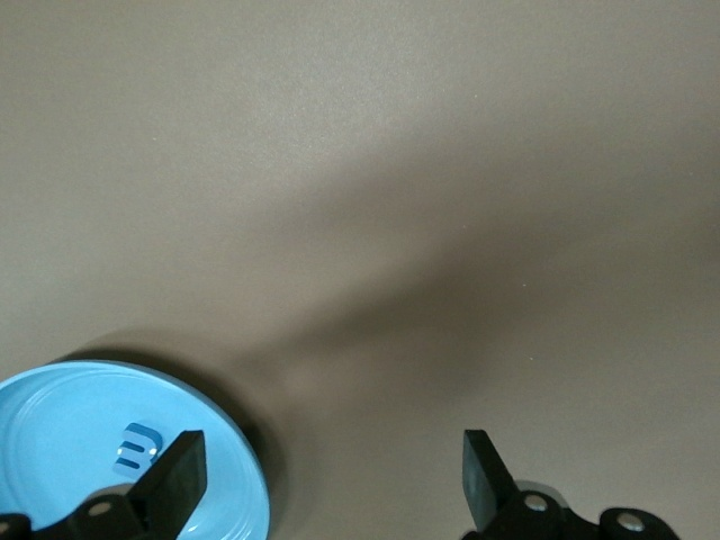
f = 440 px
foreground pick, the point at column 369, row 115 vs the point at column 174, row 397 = the point at column 369, row 115
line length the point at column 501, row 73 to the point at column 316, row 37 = 0.095 metres
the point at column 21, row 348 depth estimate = 0.273 metres
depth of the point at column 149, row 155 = 0.237 metres
